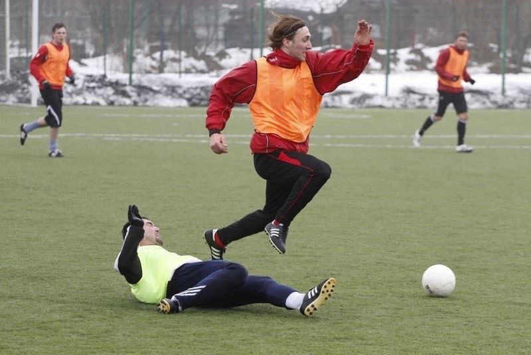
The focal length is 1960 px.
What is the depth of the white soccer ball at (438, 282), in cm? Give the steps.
Opposite edges: (421, 281), (456, 281)
Actual size ~ 23.1 cm
Size in pixels = 456 - 421 = 35 px
Depth = focal length * actual size / size in pixels = 1960 * 23.1 / 35 = 1293.6 cm
